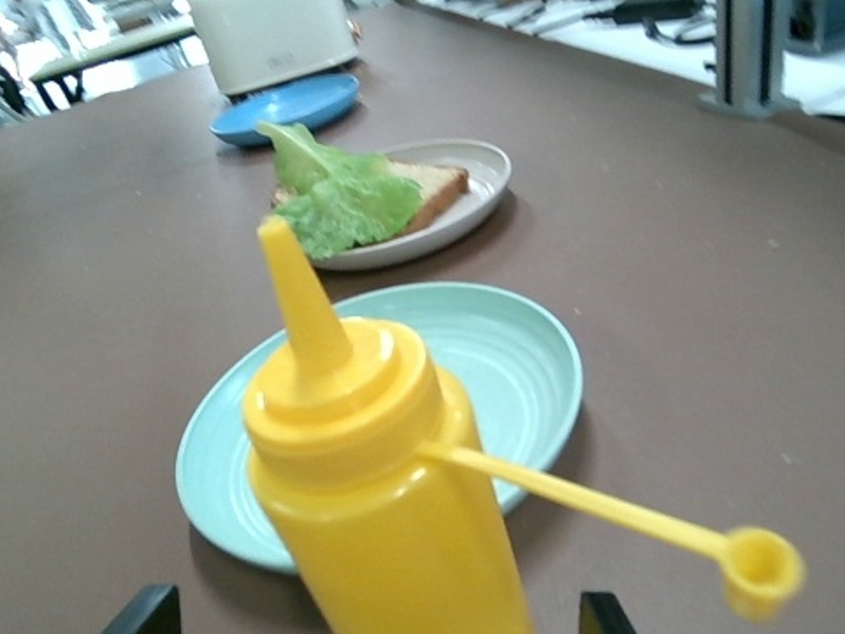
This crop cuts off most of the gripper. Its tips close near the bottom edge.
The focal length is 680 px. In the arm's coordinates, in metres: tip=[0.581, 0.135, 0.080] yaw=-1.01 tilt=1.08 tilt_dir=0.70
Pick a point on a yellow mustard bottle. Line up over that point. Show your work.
Yellow mustard bottle: at (394, 534)
Spot straight below the gripper: (386, 605)
Offset right in the picture ≈ 0.016 m
Offset up in the picture ≈ -0.017 m, ignoring height (the point only appears above the landing spot because of the viewpoint)
Picture right, in the arm's axes = (cos(yaw), sin(yaw)) = (cos(-1.01), sin(-1.01)) = (0.532, -0.847)
Picture up, in the arm's axes = (-sin(yaw), cos(yaw)) = (0.847, 0.532)
Move = offset right × picture right + offset up × picture up = 0.016 × (0.532, -0.847) + (-0.017) × (0.847, 0.532) = (-0.006, -0.023) m
Target = tip + move = (0.581, 0.135) + (-0.006, -0.023) = (0.575, 0.112) m
Length of the move = √((-0.006)² + (-0.023)²) = 0.024 m
Lined up to begin with (within 0.02 m)? 0.024 ≥ 0.02, so no
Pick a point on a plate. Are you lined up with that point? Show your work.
Plate: at (515, 355)
Spot straight below the gripper: (386, 605)
Offset right in the picture ≈ 0.040 m
Offset up in the picture ≈ 0.189 m
Picture right, in the arm's axes = (cos(yaw), sin(yaw)) = (cos(-1.01), sin(-1.01)) = (0.532, -0.847)
Picture up, in the arm's axes = (-sin(yaw), cos(yaw)) = (0.847, 0.532)
Move = offset right × picture right + offset up × picture up = 0.040 × (0.532, -0.847) + 0.189 × (0.847, 0.532) = (0.181, 0.067) m
Target = tip + move = (0.581, 0.135) + (0.181, 0.067) = (0.762, 0.202) m
Length of the move = √(0.181² + 0.067²) = 0.193 m
Lined up (within 0.02 m)? 0.193 ≥ 0.02, so no
